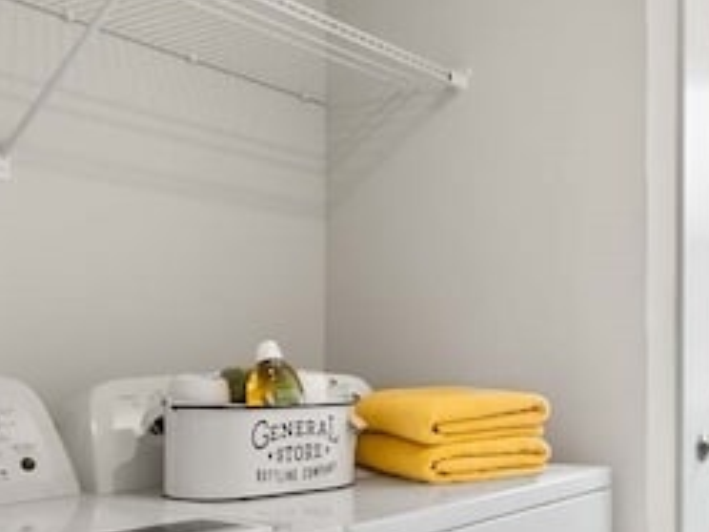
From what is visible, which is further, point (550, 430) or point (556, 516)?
point (550, 430)

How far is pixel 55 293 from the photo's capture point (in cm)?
175

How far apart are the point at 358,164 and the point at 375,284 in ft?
0.94

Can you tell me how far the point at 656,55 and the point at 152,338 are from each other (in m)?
1.13

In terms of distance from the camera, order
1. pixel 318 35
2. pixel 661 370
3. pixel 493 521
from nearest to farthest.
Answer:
pixel 493 521 → pixel 661 370 → pixel 318 35

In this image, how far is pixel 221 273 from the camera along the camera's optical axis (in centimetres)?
201

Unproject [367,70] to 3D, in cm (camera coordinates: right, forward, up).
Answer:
(4, 216, 44)

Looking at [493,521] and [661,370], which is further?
[661,370]

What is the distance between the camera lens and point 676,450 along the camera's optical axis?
175cm

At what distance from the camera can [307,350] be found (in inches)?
85.7

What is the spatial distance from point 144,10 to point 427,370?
88 centimetres

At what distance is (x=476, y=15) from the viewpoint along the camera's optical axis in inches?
78.7

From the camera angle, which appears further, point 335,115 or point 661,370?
point 335,115

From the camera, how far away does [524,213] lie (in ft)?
6.18

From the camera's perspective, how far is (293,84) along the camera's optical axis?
2.19 metres

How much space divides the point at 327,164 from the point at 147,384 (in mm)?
821

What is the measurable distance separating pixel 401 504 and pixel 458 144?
947 millimetres

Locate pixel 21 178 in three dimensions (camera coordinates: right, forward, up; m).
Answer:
(-0.54, 1.73, 0.14)

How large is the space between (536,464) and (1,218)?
998mm

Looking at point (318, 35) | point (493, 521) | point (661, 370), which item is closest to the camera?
point (493, 521)

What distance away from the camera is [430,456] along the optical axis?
4.89 ft

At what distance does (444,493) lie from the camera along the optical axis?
139cm

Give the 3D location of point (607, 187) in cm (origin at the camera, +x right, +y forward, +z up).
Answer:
(50, 176, 16)
